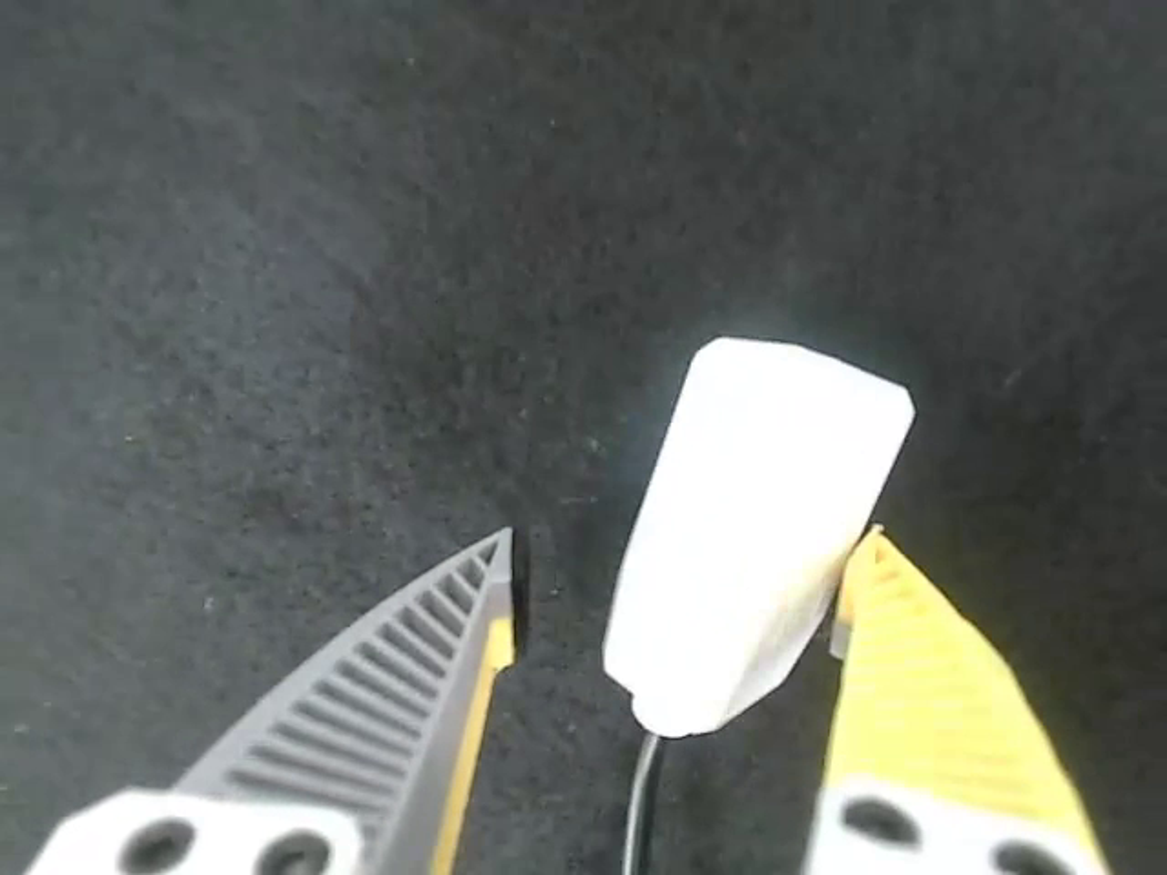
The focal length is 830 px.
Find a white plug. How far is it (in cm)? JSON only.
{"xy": [757, 529], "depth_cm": 11.1}
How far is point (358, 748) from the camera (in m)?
0.09
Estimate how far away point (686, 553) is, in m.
0.11
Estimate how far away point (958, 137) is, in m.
0.11
